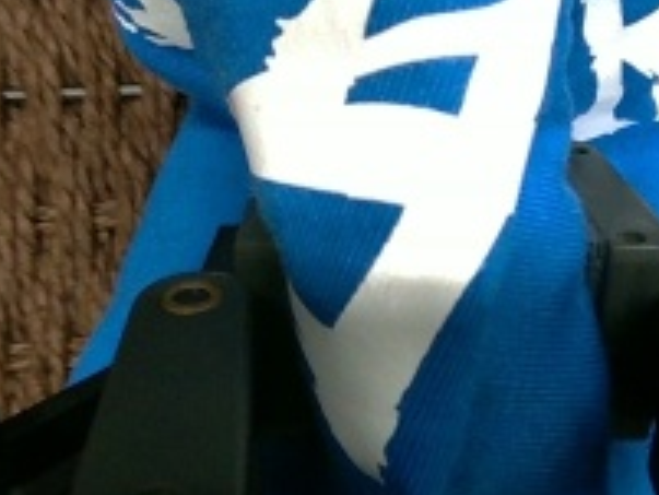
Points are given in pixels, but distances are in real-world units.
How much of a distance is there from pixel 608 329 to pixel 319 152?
1.52 inches

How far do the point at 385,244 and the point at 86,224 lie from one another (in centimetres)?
9.7

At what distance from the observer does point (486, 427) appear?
2.90 inches

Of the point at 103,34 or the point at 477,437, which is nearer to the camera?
the point at 477,437

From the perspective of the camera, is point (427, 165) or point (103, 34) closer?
point (427, 165)

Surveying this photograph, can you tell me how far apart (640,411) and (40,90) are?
12.7 centimetres

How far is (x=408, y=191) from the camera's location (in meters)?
0.067

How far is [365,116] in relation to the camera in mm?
66

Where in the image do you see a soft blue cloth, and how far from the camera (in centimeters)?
[424, 44], 6.3 centimeters

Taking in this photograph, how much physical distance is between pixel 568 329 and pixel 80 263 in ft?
0.349

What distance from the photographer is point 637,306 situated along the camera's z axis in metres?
0.078

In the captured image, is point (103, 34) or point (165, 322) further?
point (103, 34)

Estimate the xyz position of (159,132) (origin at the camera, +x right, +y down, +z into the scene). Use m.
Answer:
(-0.035, -0.024, 0.149)

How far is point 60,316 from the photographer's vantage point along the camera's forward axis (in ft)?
0.488

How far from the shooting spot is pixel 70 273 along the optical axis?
0.488 ft

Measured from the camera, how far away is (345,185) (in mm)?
68

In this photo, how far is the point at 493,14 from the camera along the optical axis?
0.062 meters

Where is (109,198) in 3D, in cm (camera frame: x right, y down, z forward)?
(-4.5, -1.0, 14.9)
